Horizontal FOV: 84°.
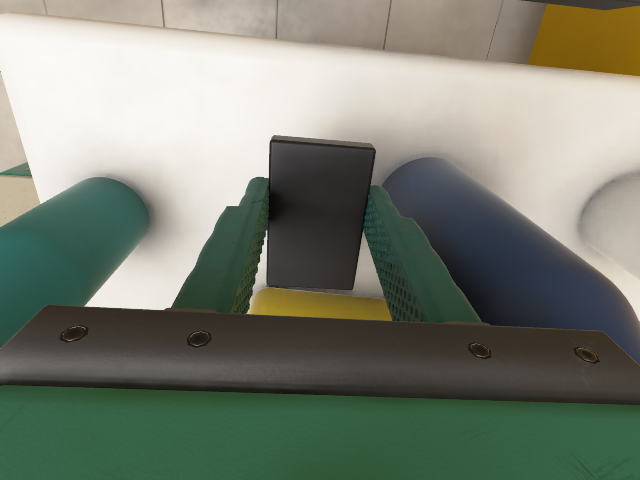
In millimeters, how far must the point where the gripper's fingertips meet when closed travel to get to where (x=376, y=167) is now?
81

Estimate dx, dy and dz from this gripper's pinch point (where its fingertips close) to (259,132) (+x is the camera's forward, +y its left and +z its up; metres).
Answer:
(0.044, 0.041, 0.054)

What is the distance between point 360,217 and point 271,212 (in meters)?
0.050

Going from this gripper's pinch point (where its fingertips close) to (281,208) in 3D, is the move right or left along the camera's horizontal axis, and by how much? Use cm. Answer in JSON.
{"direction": "left", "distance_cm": 1.9}

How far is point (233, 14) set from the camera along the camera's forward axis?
0.940 metres

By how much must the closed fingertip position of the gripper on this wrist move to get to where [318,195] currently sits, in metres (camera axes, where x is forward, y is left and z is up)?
(-0.016, -0.001, 0.001)

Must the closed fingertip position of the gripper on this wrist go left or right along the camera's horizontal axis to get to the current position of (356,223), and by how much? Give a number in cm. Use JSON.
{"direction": "right", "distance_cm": 2.2}

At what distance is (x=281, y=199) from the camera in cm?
19.2

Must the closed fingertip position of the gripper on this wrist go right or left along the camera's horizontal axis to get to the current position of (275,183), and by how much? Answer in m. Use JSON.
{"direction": "left", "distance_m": 0.022}

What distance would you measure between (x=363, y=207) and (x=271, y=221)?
5.2cm

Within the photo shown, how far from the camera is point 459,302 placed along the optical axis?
108mm

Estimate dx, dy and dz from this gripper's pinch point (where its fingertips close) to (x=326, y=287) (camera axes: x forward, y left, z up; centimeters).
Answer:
(1.3, -0.6, -5.3)

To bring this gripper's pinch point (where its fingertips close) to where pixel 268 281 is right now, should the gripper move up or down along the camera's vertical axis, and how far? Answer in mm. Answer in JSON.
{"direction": "down", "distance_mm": 49}

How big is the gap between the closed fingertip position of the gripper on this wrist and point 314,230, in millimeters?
19

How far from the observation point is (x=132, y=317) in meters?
0.075

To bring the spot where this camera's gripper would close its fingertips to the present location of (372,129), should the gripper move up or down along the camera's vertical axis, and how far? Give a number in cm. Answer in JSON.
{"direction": "up", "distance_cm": 5.6}

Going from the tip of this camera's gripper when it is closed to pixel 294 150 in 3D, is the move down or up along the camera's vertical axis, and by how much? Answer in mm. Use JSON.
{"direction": "up", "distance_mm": 22}

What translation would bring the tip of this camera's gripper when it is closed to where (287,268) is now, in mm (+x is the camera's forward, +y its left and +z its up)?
(5, 18, -40)

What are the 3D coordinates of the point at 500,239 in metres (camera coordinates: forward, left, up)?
(0.148, -0.076, 0.000)

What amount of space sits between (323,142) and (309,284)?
86 mm
